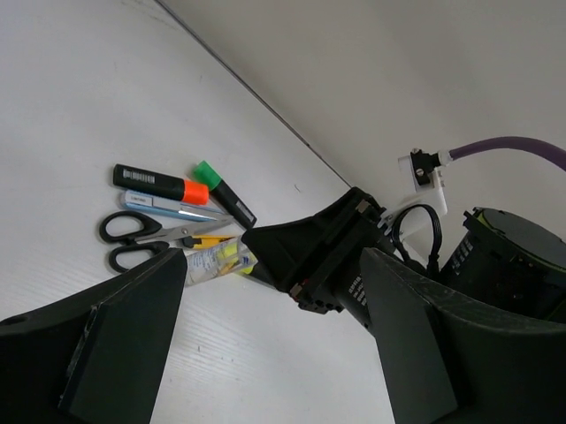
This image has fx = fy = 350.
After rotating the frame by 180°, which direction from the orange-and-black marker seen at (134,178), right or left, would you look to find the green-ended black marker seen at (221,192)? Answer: Left
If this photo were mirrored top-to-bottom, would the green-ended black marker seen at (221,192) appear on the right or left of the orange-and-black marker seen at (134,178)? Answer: Right
